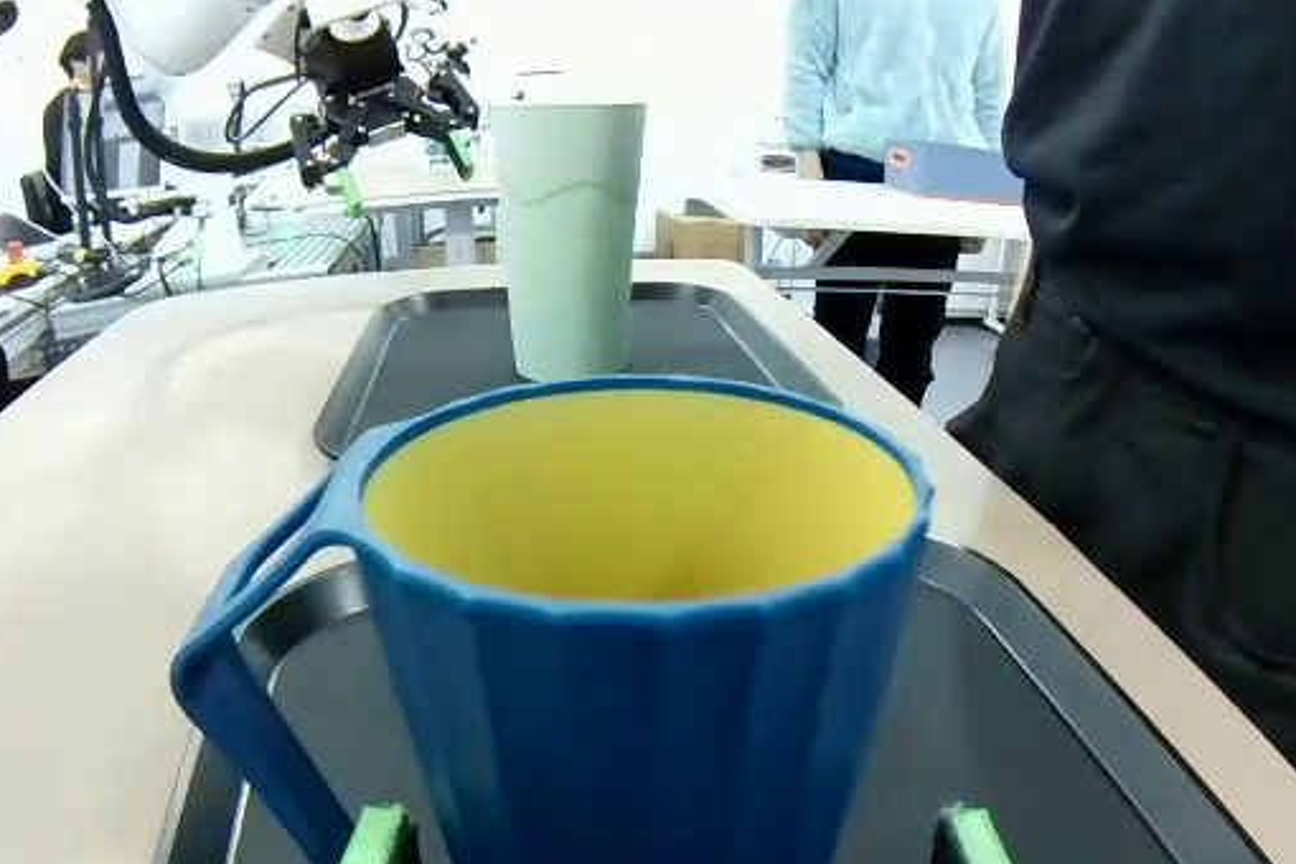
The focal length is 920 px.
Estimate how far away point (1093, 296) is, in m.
0.373
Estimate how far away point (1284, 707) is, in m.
0.311
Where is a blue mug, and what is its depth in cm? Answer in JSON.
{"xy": [654, 834], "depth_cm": 10.7}
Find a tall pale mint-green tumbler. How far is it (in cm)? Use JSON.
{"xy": [567, 156], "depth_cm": 44.6}
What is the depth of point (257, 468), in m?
0.421
